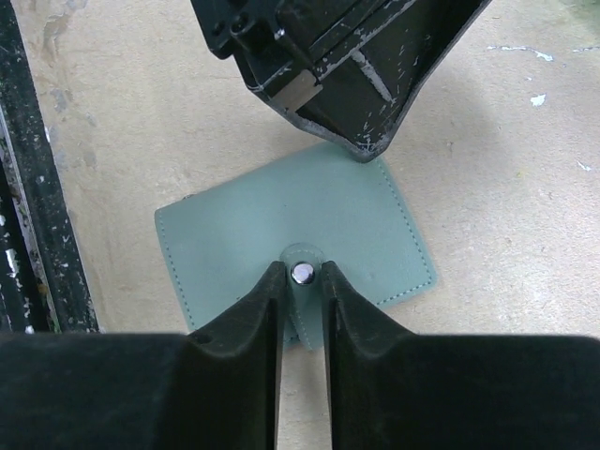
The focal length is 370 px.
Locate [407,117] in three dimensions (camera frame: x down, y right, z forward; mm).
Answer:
(-53, 48, 173)

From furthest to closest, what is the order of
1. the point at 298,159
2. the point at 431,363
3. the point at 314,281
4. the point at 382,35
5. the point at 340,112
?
the point at 298,159
the point at 314,281
the point at 340,112
the point at 382,35
the point at 431,363

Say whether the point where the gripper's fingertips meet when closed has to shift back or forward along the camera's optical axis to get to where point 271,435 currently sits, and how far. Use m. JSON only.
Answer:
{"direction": "back", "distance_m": 0.064}

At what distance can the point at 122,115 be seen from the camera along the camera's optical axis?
182 millimetres

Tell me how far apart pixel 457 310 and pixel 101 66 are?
21.0 centimetres

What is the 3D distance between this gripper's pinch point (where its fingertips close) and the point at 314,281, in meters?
0.008

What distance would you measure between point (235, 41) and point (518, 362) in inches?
2.93

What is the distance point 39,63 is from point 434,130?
0.202 metres

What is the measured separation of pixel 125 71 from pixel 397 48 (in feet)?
0.472

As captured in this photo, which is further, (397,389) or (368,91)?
(368,91)

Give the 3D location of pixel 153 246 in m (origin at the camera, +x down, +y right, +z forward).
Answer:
(0.008, -0.073, 0.175)

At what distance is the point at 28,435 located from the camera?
0.029 m

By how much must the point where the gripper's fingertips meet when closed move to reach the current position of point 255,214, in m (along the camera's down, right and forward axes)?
(-0.023, -0.022, 0.022)

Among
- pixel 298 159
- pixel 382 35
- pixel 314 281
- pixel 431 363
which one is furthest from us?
pixel 298 159

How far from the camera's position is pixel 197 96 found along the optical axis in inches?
7.10

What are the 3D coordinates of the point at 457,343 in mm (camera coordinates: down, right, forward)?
(10, 14, 34)

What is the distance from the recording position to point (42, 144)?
183 millimetres

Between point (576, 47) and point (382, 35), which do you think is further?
point (576, 47)

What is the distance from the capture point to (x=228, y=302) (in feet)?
0.551

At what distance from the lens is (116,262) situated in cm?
17.5

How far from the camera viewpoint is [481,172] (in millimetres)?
168

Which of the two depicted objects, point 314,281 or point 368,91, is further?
point 314,281

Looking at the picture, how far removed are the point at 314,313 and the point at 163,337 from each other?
4.85 inches

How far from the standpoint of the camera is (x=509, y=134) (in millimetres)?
169

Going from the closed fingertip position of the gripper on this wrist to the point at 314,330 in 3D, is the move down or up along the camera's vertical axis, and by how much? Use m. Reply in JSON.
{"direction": "down", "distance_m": 0.027}

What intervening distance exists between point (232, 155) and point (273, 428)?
0.127 meters

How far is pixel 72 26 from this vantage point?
188 mm
